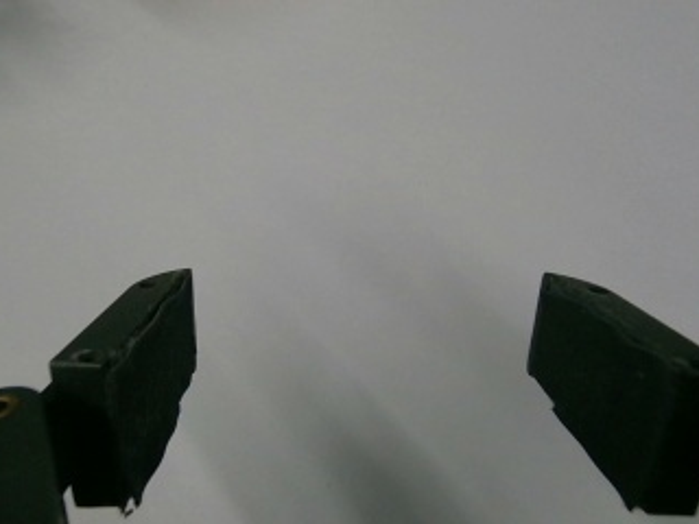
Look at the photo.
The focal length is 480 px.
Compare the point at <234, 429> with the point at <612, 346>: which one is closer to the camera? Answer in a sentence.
Of the point at <234, 429> and the point at <612, 346>, the one in front from the camera's view is the point at <612, 346>.
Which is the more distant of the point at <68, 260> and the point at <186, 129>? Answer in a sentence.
In terms of distance to the camera, between the point at <68, 260> and the point at <186, 129> the larger belongs to the point at <186, 129>.
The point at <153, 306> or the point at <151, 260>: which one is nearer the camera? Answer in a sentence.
Depth-wise, of the point at <153, 306> and the point at <151, 260>, the nearer is the point at <153, 306>.
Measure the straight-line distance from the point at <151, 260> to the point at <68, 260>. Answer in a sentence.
The actual distance between the point at <151, 260> and the point at <68, 260> is close to 1.4 in.
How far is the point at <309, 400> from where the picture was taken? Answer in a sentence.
The distance between the camera and the point at <309, 400> comes out to 5.9 in.
